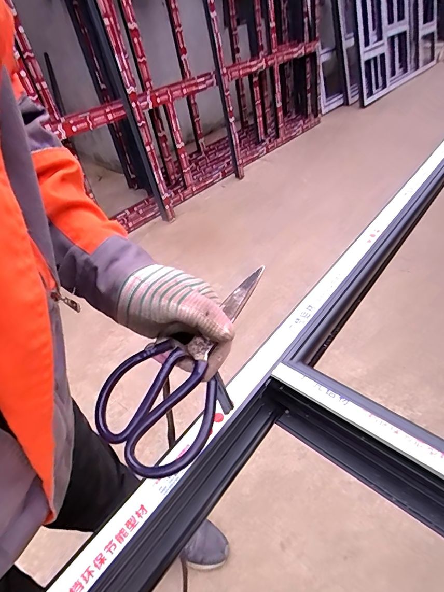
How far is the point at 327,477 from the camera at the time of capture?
108.0cm

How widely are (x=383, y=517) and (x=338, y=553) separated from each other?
16.1cm

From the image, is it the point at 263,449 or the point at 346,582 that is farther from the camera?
the point at 263,449

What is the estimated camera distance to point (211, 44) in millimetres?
1988

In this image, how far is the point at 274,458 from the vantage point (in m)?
1.13

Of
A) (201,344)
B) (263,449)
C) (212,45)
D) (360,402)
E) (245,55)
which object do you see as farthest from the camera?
(245,55)

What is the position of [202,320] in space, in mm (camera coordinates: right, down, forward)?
(-16, 20, 294)

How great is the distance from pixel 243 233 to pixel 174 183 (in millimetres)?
601

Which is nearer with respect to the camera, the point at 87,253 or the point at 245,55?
the point at 87,253

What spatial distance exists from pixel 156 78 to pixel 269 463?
2371mm

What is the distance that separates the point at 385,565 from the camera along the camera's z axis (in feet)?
2.99

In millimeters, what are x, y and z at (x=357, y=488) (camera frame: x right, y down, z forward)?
(408, 579, 1045)

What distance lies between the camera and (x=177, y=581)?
3.022 ft

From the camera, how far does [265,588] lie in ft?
2.98

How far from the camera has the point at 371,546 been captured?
946 mm

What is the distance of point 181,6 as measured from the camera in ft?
6.65

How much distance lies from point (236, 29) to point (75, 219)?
2.67 m

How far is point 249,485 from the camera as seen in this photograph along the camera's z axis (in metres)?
1.08

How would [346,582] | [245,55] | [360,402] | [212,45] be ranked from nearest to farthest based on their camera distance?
[360,402] → [346,582] → [212,45] → [245,55]

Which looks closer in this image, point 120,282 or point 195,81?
point 120,282

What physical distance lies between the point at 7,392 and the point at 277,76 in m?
2.73

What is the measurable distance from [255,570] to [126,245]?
1016 millimetres

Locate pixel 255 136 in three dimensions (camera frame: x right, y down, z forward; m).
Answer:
(0.257, -1.205, 2.621)
